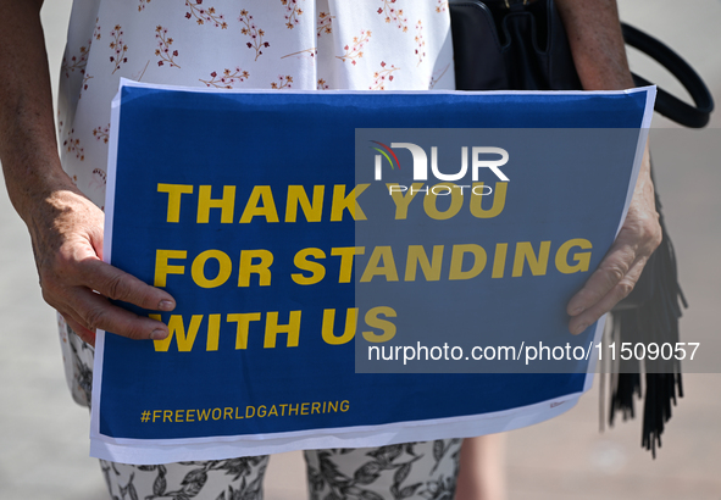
nearer of the bag strap @ (680, 73) and the blue protest sign @ (355, 264) = the blue protest sign
the black fringe tassel @ (650, 331) width, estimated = 6cm
the blue protest sign @ (355, 264) len = 39cm
